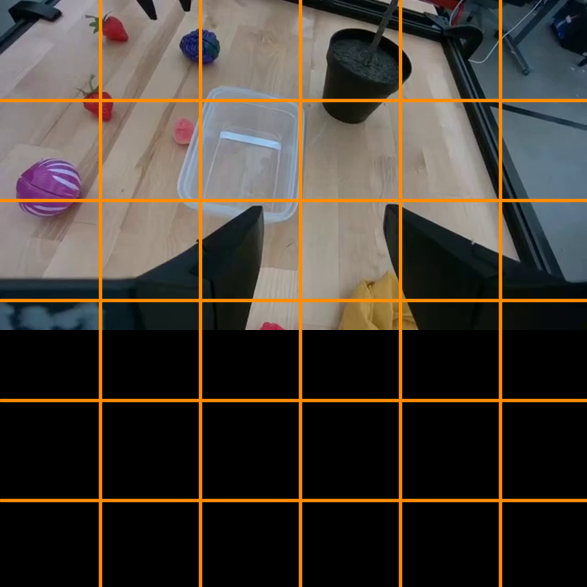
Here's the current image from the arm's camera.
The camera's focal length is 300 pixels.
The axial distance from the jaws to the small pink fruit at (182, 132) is 26.2 cm.
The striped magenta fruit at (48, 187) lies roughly 28.3 cm from the fingertips.
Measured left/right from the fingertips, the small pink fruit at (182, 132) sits 14.9 cm to the left.
